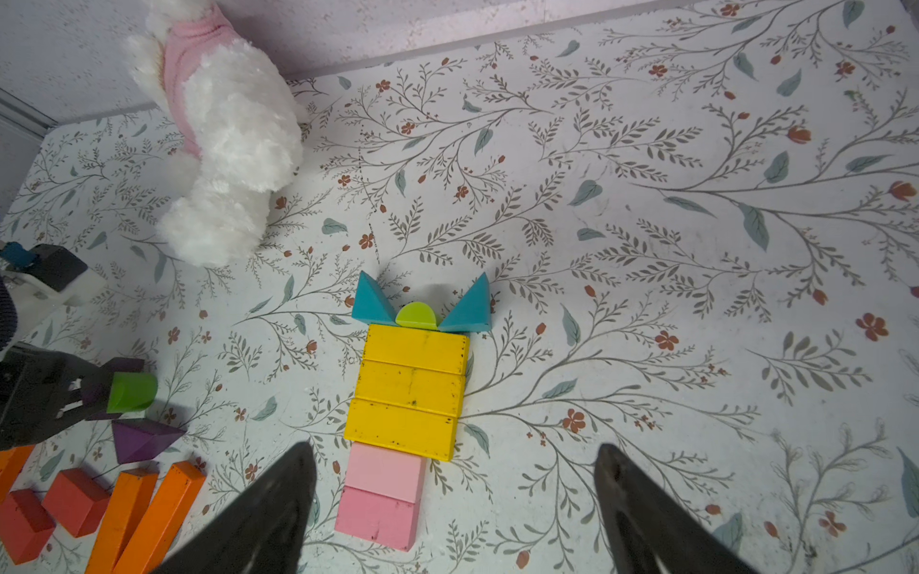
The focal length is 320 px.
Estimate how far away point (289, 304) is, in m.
0.33
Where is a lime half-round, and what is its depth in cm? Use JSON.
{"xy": [416, 317], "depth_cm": 26.2}
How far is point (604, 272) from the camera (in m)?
0.27
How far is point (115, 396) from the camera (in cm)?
30.3
